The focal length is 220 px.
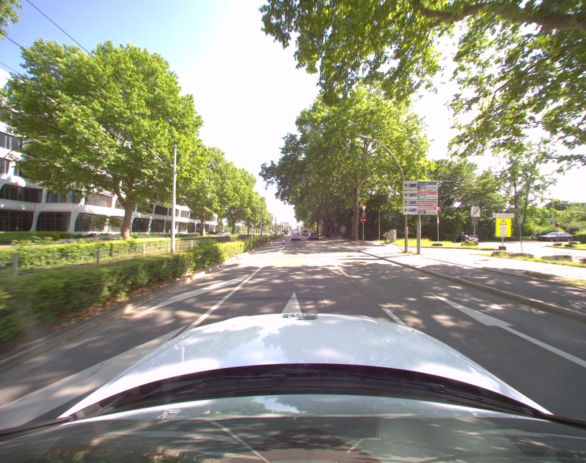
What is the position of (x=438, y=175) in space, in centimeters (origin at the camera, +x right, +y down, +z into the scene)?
(2351, -900, 3658)

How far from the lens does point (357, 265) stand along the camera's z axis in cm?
1020

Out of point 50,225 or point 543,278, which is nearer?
point 543,278

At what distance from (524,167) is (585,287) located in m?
46.6

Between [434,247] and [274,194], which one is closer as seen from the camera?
[434,247]

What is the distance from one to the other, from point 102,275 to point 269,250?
50.0ft

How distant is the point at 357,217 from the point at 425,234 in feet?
37.0

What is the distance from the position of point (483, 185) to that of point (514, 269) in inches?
1269

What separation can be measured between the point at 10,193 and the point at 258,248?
1548 inches

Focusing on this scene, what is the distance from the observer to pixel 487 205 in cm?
3482

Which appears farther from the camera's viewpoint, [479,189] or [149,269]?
[479,189]

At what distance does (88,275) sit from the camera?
3855 mm

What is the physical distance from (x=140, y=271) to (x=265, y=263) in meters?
5.85

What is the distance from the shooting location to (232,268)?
958 centimetres

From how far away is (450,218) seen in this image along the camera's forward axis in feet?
99.4

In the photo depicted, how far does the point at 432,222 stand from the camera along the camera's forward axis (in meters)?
31.5

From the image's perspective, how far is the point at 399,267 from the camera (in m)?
9.93

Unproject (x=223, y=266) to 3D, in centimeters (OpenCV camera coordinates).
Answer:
(-345, 167, 1028)

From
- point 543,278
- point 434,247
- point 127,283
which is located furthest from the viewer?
point 434,247

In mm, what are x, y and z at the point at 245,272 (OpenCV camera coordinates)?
(-1949, 1607, 8345)

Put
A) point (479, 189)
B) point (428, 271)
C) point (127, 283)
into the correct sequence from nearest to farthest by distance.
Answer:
point (127, 283) → point (428, 271) → point (479, 189)

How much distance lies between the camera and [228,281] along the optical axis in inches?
274

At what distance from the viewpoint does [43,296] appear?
3.23 meters
